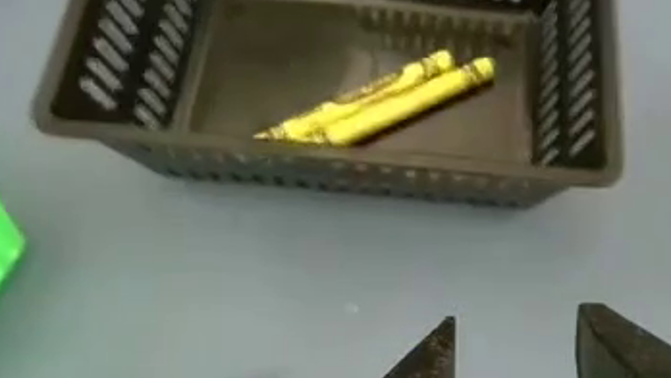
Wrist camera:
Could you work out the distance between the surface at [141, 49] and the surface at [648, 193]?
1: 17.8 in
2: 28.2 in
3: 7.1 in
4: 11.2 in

3

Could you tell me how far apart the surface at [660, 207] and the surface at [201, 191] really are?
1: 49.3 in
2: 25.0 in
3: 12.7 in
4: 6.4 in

4

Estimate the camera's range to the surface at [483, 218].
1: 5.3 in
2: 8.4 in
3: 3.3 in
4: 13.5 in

2

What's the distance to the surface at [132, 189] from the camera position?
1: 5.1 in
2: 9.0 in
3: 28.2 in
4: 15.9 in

2

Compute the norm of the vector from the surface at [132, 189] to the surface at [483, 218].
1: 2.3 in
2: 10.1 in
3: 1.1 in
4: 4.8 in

4

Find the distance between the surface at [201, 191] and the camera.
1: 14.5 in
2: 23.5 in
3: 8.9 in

3

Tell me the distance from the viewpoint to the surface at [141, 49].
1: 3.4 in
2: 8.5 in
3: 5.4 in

2

